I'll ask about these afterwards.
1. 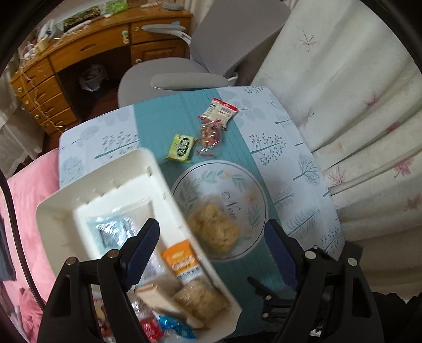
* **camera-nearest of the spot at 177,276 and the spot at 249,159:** The spot at 177,276.
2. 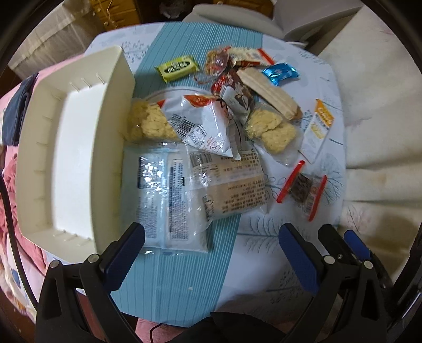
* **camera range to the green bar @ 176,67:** 23 cm.
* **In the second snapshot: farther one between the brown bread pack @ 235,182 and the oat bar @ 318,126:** The oat bar.
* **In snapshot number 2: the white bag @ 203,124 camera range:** 18 cm.
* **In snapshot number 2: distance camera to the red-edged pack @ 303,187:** 25 cm.
